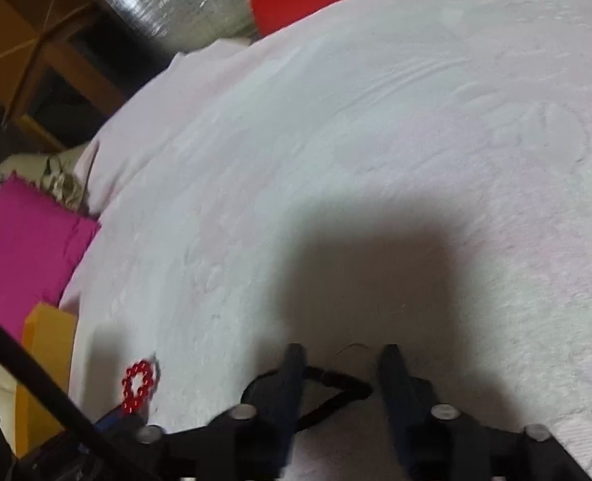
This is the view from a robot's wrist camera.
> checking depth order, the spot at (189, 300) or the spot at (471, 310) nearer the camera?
spot at (471, 310)
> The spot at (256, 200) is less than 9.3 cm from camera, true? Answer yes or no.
no
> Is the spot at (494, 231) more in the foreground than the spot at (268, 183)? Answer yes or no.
yes
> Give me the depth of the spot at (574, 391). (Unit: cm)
7.3
